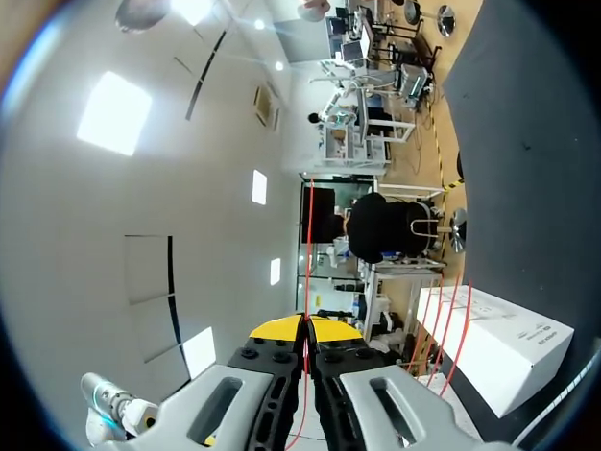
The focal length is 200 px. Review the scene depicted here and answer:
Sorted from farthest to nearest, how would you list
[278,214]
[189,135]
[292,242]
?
[292,242] > [278,214] > [189,135]

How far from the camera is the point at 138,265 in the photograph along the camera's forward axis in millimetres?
1308

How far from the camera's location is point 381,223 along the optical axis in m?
1.284

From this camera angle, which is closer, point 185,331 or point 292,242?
point 185,331

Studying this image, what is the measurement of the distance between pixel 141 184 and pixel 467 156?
200.1 cm

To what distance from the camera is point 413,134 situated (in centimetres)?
239.5

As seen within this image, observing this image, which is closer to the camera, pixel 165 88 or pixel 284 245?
pixel 165 88

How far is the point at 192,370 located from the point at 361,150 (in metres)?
5.079

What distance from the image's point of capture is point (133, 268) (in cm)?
125.4

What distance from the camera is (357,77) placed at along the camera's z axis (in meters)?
1.994

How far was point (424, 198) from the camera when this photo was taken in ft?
6.417

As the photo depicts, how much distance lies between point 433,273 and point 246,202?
290.9 centimetres

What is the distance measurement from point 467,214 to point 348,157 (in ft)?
13.978

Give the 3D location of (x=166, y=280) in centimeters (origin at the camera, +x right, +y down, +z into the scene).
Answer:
(-133.5, 53.7, 163.8)

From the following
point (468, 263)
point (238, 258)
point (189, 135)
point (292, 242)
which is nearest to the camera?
point (468, 263)

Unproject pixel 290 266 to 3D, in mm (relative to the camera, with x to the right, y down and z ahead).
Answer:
(-309, 1237, 6070)

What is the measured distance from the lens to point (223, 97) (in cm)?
228.4

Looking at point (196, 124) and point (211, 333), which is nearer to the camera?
point (196, 124)

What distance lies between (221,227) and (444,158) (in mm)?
2823

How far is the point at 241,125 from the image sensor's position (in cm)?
290.5

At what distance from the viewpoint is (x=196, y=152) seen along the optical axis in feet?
6.569

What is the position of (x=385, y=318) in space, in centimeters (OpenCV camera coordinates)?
(134.7, 147.4, 278.2)

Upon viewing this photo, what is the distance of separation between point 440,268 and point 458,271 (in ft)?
1.132
